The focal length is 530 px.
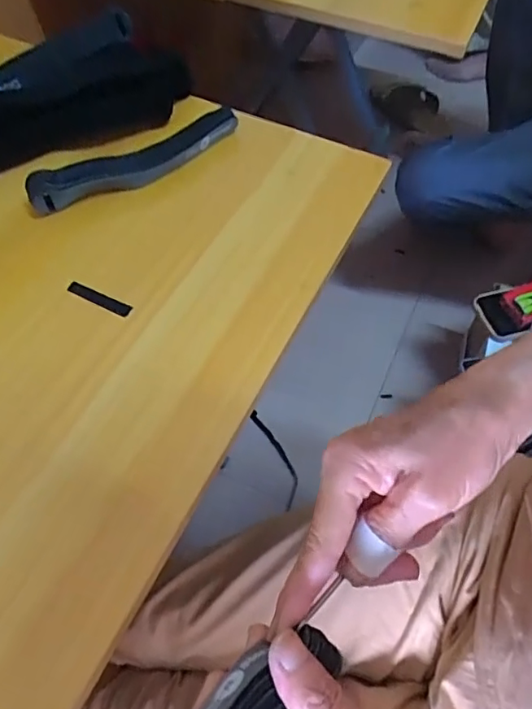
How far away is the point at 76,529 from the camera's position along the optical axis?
30.2cm

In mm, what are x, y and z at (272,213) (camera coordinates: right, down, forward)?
(6, -120, 451)

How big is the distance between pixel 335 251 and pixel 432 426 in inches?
8.67

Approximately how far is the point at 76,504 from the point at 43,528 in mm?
22

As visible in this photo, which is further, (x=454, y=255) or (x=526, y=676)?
(x=454, y=255)

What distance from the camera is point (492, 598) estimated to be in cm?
33.5

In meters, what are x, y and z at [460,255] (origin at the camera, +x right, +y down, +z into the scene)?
(0.385, -0.195, 1.044)

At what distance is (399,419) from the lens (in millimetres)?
232

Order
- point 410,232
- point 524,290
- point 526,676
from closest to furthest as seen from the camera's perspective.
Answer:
point 526,676
point 524,290
point 410,232

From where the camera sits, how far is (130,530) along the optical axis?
30.5 cm

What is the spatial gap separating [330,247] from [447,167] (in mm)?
391

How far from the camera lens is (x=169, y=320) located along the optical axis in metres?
0.385

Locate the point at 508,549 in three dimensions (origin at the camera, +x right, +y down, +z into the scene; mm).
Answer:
(162, 130, 353)

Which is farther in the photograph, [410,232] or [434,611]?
[410,232]

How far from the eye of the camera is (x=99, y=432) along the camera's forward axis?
33.6 centimetres

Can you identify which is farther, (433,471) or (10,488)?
(10,488)

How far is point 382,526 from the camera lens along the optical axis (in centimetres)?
22.7

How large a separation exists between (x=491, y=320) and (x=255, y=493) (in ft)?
1.423

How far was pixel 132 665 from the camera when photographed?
495mm

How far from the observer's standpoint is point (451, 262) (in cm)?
106.4

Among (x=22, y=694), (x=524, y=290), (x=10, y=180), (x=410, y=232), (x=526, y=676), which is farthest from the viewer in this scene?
(x=410, y=232)

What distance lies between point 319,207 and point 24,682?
0.382 meters

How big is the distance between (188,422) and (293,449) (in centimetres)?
54.9
